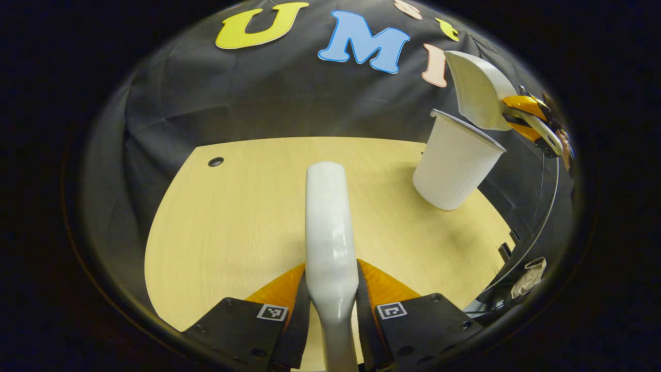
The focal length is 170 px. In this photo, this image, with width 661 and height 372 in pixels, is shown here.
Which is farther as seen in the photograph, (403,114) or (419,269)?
(403,114)

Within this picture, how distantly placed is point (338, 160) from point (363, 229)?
27.4 centimetres

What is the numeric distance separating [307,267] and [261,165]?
0.42 m

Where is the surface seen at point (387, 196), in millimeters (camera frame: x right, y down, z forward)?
(152, 22, 420)

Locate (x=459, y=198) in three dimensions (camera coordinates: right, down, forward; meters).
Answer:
(0.349, 0.030, 0.347)

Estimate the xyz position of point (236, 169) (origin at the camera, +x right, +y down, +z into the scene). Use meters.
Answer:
(-0.275, -0.064, 0.427)

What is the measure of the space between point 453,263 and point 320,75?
2.416 ft

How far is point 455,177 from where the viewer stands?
0.31 metres

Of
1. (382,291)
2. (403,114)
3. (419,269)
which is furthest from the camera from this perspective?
(403,114)

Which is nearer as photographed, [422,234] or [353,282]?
[353,282]

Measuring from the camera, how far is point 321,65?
41.0cm

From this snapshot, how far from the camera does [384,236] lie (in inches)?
12.71

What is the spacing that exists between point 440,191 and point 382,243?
228 millimetres

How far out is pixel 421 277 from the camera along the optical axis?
24.9cm

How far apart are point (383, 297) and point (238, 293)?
0.25 metres

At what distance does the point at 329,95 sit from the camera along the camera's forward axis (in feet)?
1.66

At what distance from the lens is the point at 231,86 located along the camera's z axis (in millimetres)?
385

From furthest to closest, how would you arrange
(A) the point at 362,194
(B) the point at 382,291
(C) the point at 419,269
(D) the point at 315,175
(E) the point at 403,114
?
(E) the point at 403,114 → (A) the point at 362,194 → (C) the point at 419,269 → (D) the point at 315,175 → (B) the point at 382,291

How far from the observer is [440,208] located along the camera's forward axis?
404 mm

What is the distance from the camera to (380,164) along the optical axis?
53.9 cm

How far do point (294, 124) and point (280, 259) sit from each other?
0.52 m

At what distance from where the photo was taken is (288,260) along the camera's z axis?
258mm
